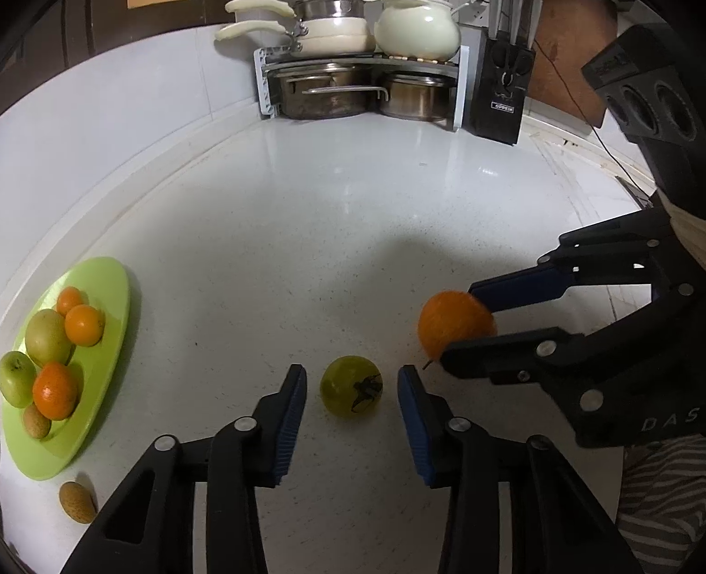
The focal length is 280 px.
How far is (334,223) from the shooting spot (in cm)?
23.4

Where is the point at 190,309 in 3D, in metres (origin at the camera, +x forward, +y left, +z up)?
(0.176, 0.117, -0.015)

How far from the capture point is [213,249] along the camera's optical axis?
0.719 feet

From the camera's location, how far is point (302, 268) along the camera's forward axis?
199mm

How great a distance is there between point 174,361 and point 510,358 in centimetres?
18.4

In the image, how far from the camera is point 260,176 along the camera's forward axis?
0.310 metres

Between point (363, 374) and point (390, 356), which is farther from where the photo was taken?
point (390, 356)

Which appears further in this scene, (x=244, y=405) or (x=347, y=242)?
(x=347, y=242)

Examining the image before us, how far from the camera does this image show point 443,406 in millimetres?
84

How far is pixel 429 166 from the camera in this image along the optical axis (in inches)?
12.43

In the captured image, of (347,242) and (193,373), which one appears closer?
(193,373)

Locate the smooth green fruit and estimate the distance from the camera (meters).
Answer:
[351, 386], 0.113 meters

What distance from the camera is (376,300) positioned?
178mm

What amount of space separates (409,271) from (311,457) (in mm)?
135

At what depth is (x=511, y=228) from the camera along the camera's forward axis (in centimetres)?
23.1

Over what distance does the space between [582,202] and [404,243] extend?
0.306 metres

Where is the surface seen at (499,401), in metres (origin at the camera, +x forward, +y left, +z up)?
(0.129, -0.081, -0.061)

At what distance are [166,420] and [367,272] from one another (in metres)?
0.163
